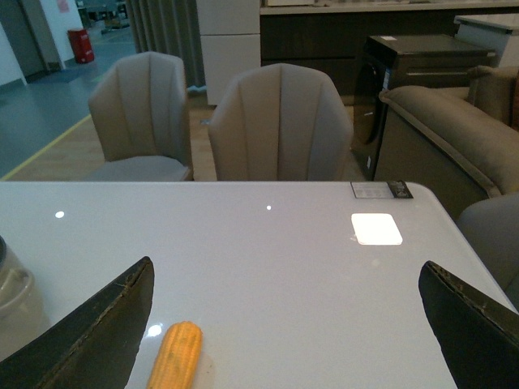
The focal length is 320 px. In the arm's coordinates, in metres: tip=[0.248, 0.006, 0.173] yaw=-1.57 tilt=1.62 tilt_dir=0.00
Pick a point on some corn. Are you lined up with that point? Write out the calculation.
Corn: pixel (175, 367)
Spot straight below the gripper: below the picture
Offset right in the picture ≈ -0.113 m
Offset up in the picture ≈ 0.160 m
Picture right, in the arm's axes = (cos(yaw), sin(yaw)) = (cos(-1.57), sin(-1.57)) = (0.001, -1.000)
Picture up, in the arm's axes = (-sin(yaw), cos(yaw)) = (1.000, 0.001)
Move = offset right * picture right + offset up * picture up = -0.113 * (0.001, -1.000) + 0.160 * (1.000, 0.001) = (0.160, 0.113) m
New position = tip + move = (0.248, 0.006) + (0.160, 0.113) = (0.408, 0.119) m
Length of the move = sqrt(0.160^2 + 0.113^2) = 0.196 m
Lined up (within 0.02 m)? 0.196 >= 0.02, so no
